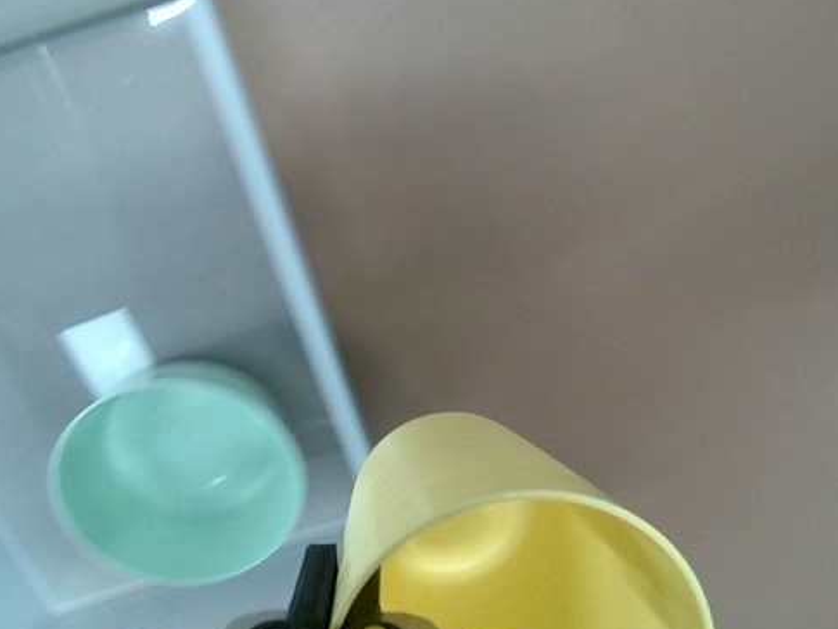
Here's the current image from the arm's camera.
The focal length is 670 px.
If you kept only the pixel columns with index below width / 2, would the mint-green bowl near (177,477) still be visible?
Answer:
yes
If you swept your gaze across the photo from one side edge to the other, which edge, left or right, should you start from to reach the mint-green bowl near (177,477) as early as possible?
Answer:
left
